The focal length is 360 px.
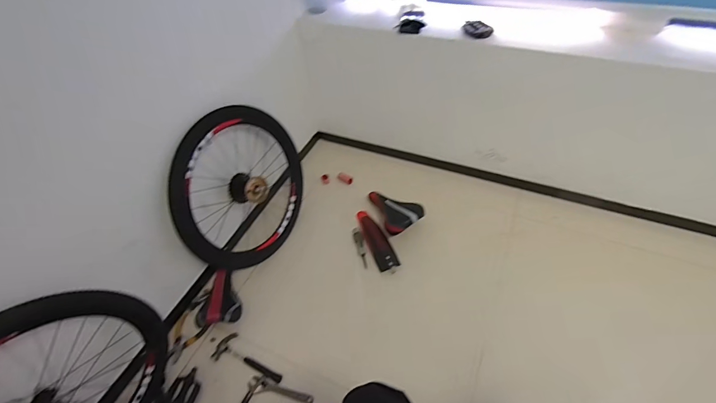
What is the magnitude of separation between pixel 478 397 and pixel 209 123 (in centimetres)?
106.2

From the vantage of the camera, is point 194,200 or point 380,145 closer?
point 194,200

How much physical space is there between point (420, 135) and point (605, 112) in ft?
2.159

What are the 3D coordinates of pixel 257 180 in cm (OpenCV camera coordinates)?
(-32.7, -6.8, 118.4)

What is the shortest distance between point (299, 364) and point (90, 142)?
2.574 ft

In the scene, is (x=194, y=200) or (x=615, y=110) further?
(x=615, y=110)

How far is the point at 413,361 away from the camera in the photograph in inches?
41.87

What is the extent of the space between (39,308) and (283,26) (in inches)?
41.98

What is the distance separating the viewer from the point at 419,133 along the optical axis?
1.562 meters

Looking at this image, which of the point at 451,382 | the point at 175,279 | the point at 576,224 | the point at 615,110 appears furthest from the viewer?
the point at 576,224

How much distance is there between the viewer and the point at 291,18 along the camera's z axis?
1300 millimetres

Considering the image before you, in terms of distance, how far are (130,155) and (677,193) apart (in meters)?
1.757

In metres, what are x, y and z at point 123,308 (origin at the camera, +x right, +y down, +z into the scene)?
(-0.573, 0.262, 0.890)

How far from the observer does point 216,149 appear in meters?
1.094

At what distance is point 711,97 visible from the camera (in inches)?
43.26

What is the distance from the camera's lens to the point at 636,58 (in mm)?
1123

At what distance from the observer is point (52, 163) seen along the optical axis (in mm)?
699

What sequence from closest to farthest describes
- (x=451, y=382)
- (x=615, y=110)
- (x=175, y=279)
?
(x=451, y=382), (x=175, y=279), (x=615, y=110)

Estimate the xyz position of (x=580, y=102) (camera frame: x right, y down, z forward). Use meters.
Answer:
(0.765, -0.340, 1.257)

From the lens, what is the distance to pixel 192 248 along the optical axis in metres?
1.118

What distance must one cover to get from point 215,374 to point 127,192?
57.1cm

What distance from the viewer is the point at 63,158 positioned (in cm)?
72.0

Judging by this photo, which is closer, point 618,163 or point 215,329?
point 215,329
